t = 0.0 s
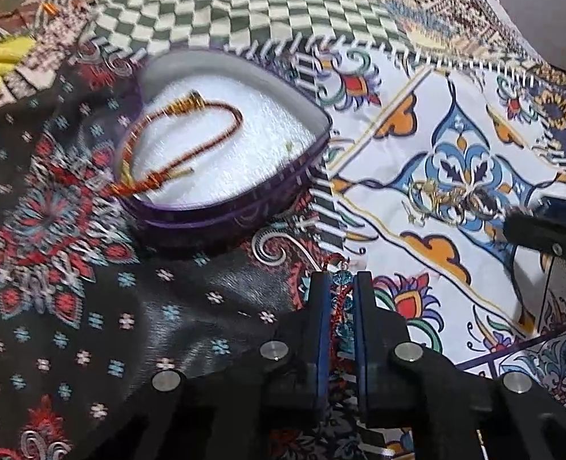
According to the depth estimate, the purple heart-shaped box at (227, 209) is 13.0 cm from the camera.
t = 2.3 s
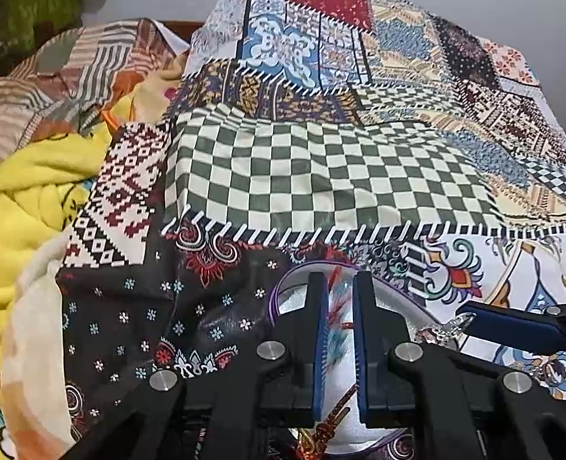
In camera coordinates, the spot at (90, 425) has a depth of 14.6 cm.
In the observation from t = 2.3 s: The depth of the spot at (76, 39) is 74.1 cm.
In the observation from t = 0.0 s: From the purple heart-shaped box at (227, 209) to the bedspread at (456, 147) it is 15.5 cm.
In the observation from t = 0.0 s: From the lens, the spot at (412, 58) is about 21.4 cm away.
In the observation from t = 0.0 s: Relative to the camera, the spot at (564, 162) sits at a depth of 20.3 cm.
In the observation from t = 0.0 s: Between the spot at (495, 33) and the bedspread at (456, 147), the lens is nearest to the bedspread at (456, 147).
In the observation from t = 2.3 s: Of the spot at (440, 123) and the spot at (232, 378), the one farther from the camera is the spot at (440, 123).
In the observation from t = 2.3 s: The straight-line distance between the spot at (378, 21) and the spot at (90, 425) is 73.0 cm.
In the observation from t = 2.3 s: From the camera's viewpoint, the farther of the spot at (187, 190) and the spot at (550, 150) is the spot at (550, 150).
